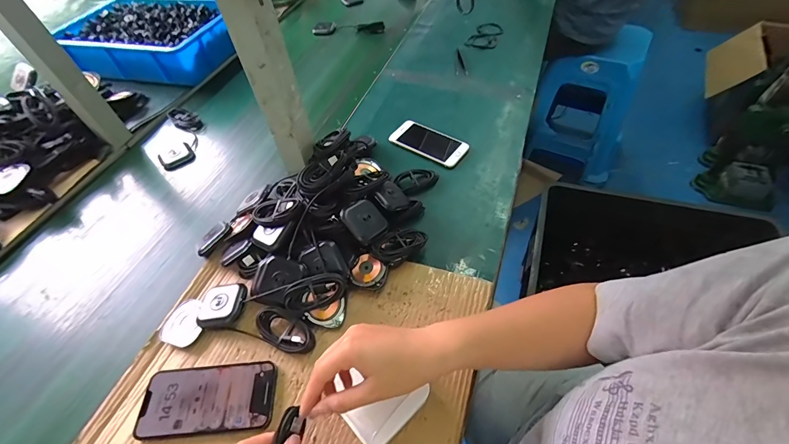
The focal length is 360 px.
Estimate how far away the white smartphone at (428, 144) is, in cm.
64.9
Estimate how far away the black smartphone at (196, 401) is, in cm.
40.4
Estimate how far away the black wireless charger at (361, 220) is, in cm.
48.9
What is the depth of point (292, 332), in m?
0.433
